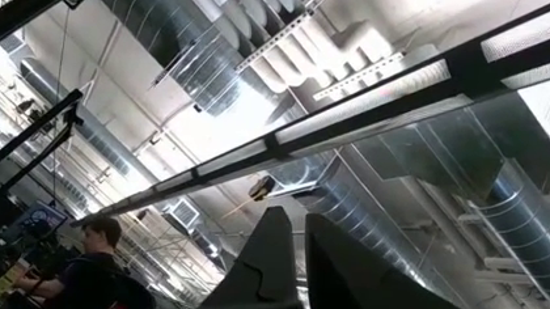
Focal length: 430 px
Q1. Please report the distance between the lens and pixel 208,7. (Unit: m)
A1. 2.556 meters.

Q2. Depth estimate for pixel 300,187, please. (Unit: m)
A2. It's about 3.372 meters away.

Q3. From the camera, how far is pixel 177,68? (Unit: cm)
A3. Looks like 327.7 centimeters.

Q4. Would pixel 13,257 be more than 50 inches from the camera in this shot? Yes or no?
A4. yes

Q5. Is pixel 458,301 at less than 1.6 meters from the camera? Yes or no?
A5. no

